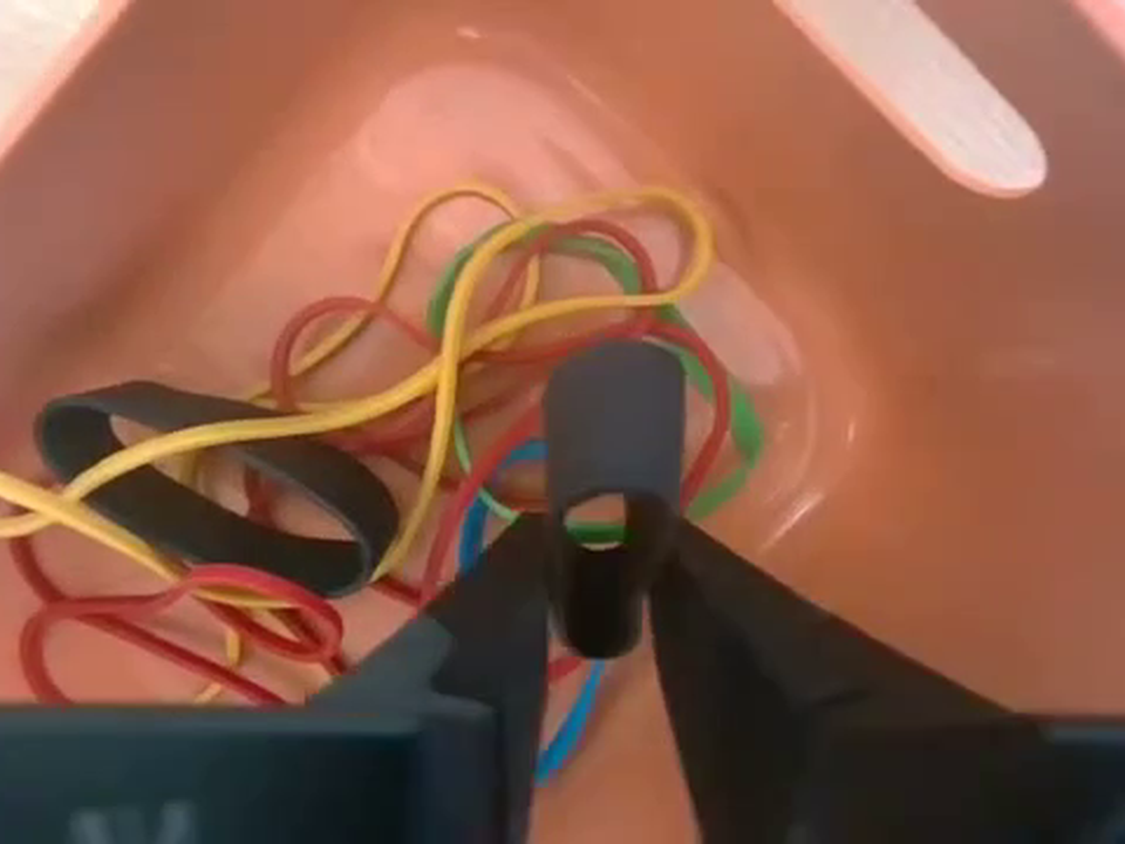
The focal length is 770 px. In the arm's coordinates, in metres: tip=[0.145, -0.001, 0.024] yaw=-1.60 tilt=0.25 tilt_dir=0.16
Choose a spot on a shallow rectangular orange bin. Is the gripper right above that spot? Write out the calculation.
Shallow rectangular orange bin: pixel (994, 348)
Spot straight below the gripper: (602, 545)
Error right in the picture ≈ 0.051 m
Error up in the picture ≈ 0.029 m
Picture right, in the arm's axes = (cos(yaw), sin(yaw)) = (cos(-1.60), sin(-1.60)) = (-0.029, -1.000)
Picture up, in the arm's axes = (-sin(yaw), cos(yaw)) = (1.000, -0.029)
Move = error right × picture right + error up × picture up = 0.051 × (-0.029, -1.000) + 0.029 × (1.000, -0.029) = (0.028, -0.052) m
Goal = tip + move = (0.145, -0.001) + (0.028, -0.052) = (0.173, -0.053) m
Length of the move = √(0.028² + (-0.052)²) = 0.059 m
Lined up (within 0.02 m)? 0.059 ≥ 0.02, so no
